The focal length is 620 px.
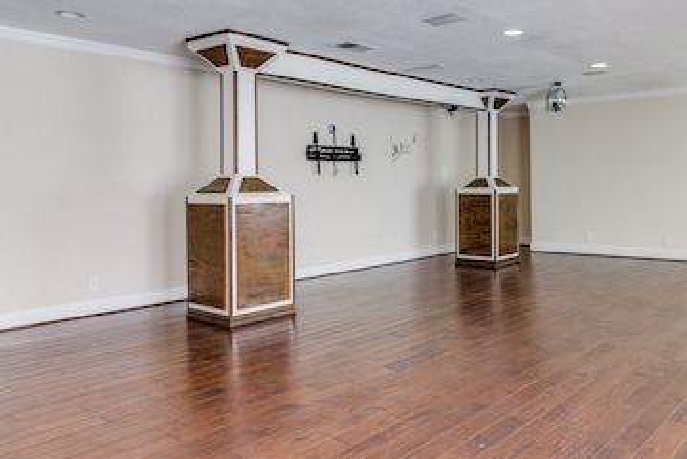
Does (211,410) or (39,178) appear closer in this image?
(211,410)

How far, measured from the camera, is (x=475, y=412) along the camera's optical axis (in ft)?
10.3

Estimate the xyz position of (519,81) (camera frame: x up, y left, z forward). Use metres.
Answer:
(1.91, -2.27, 7.59)

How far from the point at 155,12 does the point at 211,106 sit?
205 centimetres

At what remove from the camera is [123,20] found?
16.4 ft

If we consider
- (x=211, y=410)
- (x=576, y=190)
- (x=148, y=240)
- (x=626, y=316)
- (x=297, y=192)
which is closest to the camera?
(x=211, y=410)

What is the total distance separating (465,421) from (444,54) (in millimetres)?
4117

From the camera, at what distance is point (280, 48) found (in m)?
5.64

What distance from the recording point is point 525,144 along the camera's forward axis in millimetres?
10266

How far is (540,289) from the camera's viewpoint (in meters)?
6.40

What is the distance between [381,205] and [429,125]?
68.5 inches

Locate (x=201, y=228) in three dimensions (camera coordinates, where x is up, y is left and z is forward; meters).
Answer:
(0.02, 1.19, 5.55)

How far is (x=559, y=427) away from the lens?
2872 millimetres

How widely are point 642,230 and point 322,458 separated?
7.32 metres

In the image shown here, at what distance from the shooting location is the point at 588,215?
904cm

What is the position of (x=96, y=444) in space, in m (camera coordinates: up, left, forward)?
(-0.97, 1.10, 3.06)

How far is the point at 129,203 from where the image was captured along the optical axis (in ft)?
20.4

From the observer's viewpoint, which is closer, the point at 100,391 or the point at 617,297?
the point at 100,391

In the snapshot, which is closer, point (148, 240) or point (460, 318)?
point (460, 318)

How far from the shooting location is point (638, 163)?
27.7ft

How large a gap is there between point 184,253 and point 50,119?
5.87 ft

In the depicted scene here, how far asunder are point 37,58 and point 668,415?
5.52 m

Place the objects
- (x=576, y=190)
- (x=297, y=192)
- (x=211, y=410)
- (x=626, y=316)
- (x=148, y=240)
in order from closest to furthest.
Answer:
(x=211, y=410) → (x=626, y=316) → (x=148, y=240) → (x=297, y=192) → (x=576, y=190)
